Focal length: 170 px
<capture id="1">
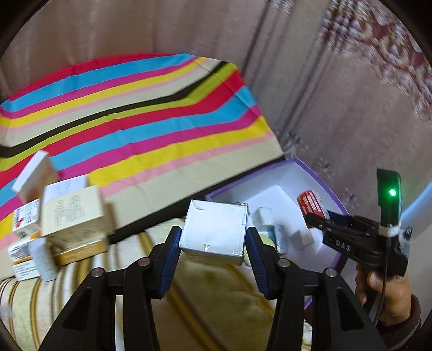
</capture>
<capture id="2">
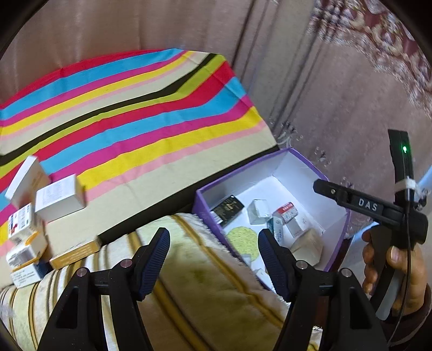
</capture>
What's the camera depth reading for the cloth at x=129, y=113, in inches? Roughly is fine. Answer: 14in
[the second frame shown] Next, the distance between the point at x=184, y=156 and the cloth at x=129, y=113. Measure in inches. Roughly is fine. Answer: 9in
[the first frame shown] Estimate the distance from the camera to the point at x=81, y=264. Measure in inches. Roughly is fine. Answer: 5in
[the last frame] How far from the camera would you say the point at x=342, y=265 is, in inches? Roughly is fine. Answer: 32in
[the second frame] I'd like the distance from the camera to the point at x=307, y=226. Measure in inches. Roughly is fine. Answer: 13in
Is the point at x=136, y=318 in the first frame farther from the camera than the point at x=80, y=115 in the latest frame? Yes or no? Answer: no
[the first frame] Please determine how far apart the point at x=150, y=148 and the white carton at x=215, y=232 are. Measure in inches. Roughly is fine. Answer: 10in
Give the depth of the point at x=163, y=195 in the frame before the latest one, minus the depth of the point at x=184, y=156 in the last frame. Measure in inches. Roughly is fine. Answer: -2in
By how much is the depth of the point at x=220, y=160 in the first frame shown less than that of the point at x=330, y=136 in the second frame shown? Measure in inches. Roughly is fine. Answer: 16in
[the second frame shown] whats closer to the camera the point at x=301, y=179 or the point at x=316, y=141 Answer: the point at x=301, y=179
